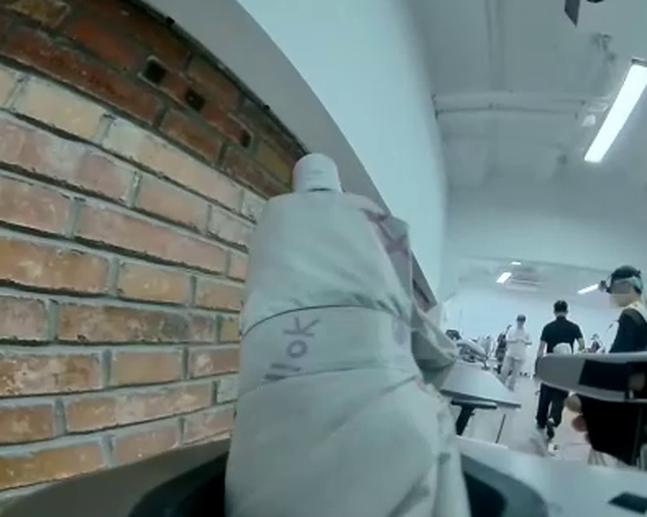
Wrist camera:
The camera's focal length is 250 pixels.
Question: Is the distance from the camera to the surface at (286, 463) smaller than the distance from the camera to the surface at (483, 156)? Format: JSON
Answer: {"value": true}

Question: How far from the camera would you say the surface at (212, 160) is, in millimetres? No need to be exact. Format: JSON
Answer: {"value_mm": 402}

Question: The surface at (555, 217) from the surface at (483, 156), distance, in millimetres? No need to be exact. Format: JSON
Answer: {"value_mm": 1357}

Question: How much extra distance from the camera does the surface at (202, 132) have compared with the surface at (155, 233), in millimetres? No need to be exact. Format: JSON
Answer: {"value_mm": 61}

Question: If I'm looking through this camera, how far away is the surface at (555, 217), in millimetres? No need to be exact. Format: JSON
Answer: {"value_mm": 2647}

Question: How far away from the viewer does the surface at (207, 169) sit, in millimetres? No need to be exact. Format: JSON
Answer: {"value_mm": 394}

Question: Distance, the surface at (212, 160) to the surface at (286, 463), in millimetres? No need to be exact. Format: JSON
Answer: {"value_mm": 452}

Question: Measure how far the surface at (207, 169) and the surface at (202, 132) are from each other. In millimetres, please. No need to be exact. Format: JSON
Answer: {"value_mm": 63}

